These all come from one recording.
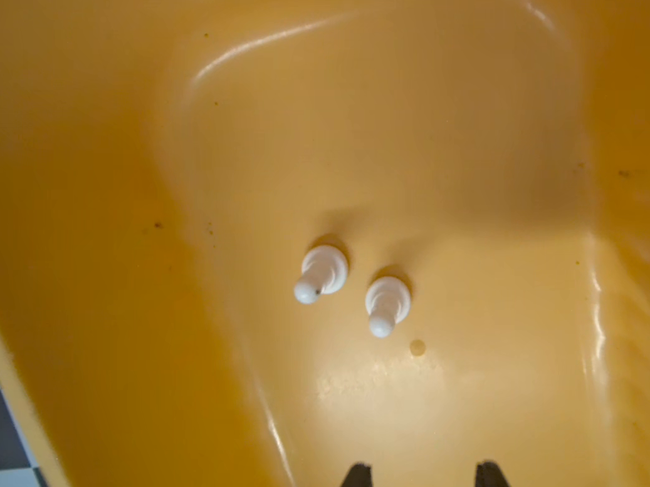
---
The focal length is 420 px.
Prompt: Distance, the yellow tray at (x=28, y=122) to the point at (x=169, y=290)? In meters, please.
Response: 0.057 m

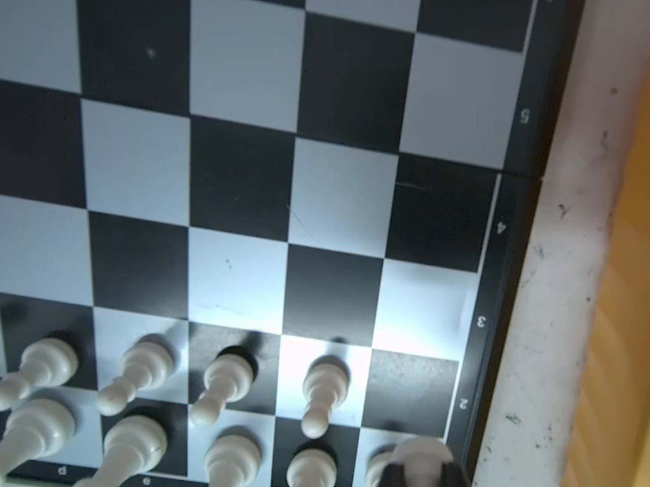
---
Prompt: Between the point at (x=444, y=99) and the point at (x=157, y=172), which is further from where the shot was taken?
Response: the point at (x=157, y=172)

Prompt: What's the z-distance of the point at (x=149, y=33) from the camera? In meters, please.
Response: 0.136 m

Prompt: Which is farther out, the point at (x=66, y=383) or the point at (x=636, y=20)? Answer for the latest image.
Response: the point at (x=66, y=383)

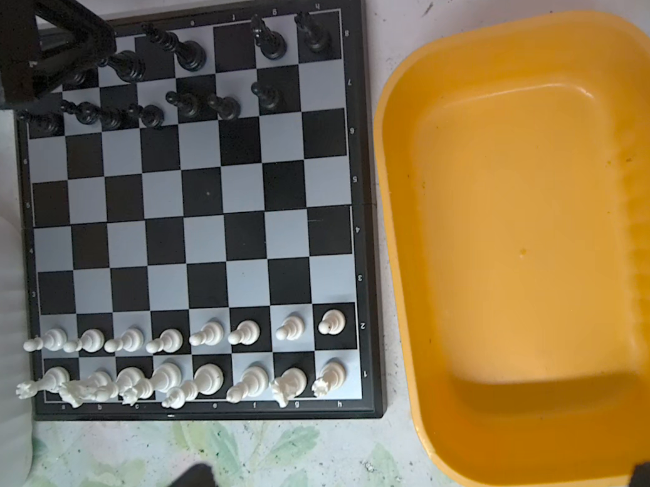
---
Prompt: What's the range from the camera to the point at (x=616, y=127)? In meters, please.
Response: 0.241 m

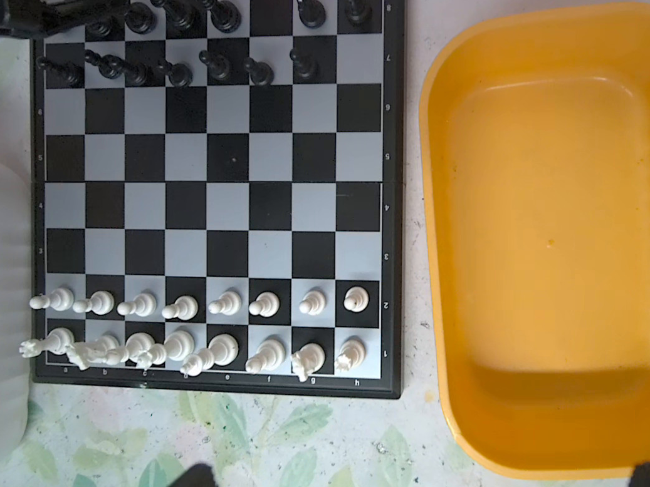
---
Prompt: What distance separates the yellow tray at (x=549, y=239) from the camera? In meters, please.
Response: 0.267 m

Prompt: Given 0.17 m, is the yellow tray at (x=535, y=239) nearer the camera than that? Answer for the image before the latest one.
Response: no

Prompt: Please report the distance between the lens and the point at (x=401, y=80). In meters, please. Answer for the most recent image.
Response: 0.288 m

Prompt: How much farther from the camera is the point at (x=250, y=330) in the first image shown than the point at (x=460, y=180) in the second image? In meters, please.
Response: 0.039 m

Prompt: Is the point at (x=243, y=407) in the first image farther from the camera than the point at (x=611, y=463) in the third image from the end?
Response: yes

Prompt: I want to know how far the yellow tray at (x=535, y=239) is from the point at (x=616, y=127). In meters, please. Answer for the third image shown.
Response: 0.086 m

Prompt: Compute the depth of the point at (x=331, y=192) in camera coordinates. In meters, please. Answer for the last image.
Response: 0.304 m

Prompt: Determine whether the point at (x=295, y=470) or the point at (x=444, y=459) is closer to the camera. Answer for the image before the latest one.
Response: the point at (x=444, y=459)

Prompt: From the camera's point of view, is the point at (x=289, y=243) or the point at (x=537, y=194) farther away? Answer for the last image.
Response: the point at (x=289, y=243)

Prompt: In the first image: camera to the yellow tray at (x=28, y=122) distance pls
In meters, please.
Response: 0.116 m

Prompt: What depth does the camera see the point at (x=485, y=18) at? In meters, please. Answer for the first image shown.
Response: 0.119 m

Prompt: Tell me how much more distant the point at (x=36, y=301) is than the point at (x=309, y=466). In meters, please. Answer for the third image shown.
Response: 0.060 m

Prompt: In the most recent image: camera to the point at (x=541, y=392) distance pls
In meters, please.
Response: 0.271 m

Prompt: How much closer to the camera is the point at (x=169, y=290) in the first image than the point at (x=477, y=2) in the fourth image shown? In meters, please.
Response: 0.134 m

